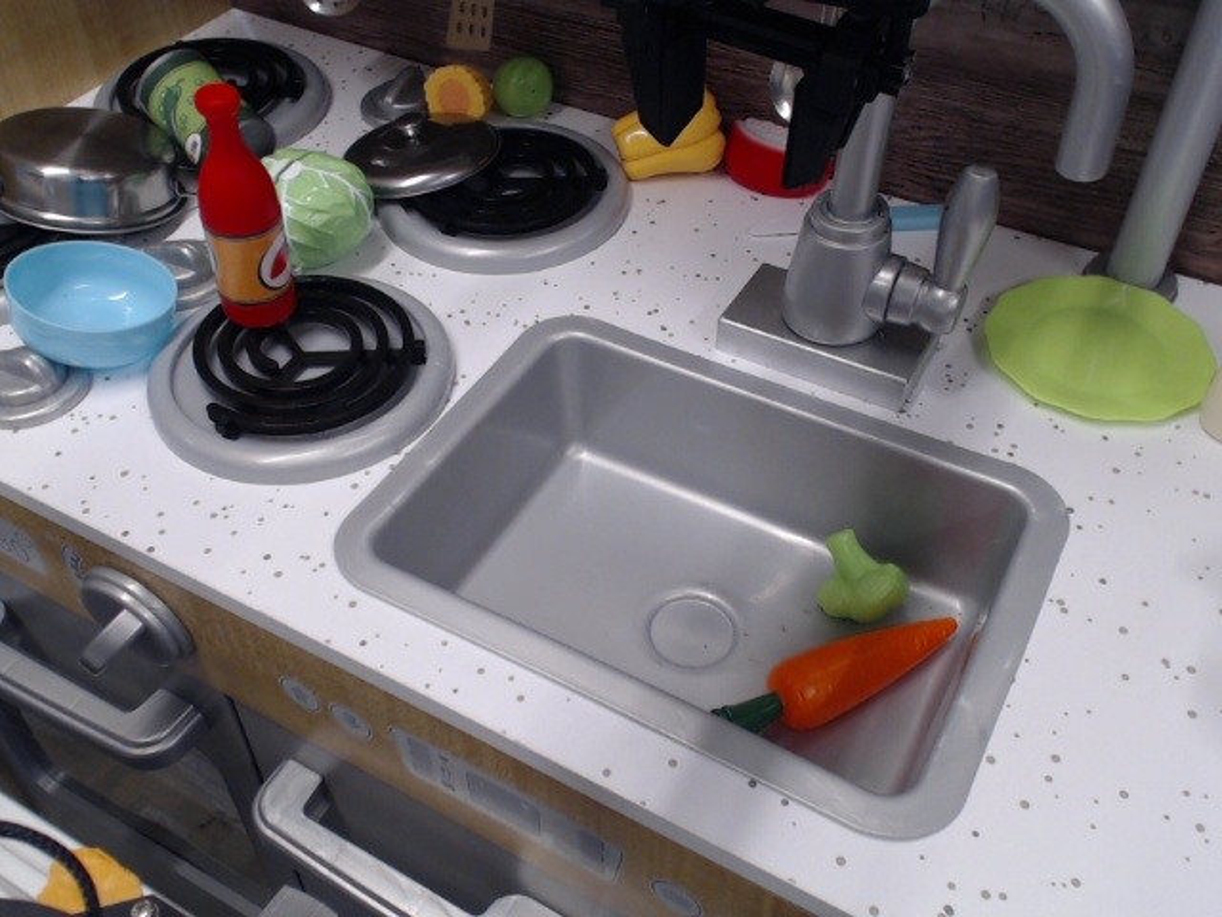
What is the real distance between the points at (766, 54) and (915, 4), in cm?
4.9
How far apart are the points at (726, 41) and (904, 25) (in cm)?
5.7
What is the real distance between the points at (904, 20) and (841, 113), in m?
0.033
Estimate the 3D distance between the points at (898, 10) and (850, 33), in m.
0.016
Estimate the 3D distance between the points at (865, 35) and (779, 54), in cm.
2.9
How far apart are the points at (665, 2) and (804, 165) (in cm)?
6.5
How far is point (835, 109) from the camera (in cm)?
34.2
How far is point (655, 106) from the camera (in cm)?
37.9
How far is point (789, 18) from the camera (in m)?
0.348
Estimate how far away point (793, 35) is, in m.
0.343
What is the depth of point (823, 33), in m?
0.344
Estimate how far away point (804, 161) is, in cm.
36.3
